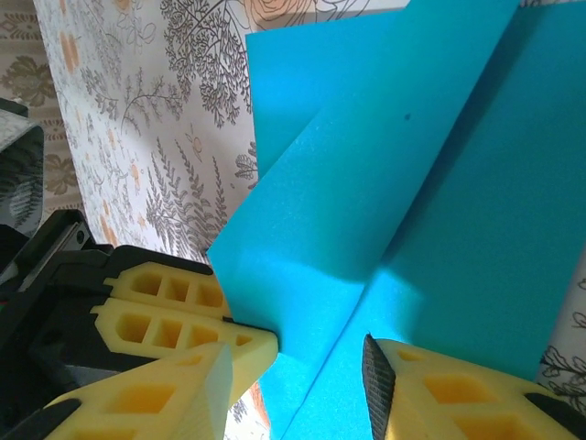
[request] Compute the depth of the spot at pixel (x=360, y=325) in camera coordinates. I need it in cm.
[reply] Depth: 11.2 cm.
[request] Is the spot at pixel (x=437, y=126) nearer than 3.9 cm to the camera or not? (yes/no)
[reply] No.
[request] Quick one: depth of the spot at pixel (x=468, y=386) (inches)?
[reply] Approximately 2.7 in.
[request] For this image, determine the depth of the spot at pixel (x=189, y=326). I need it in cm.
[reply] The camera is 12.5 cm from the spot at pixel (x=189, y=326).
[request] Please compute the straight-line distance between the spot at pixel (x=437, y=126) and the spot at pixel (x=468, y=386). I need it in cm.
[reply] roughly 5.3 cm
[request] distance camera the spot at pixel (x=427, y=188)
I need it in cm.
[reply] Maybe 8.2 cm.
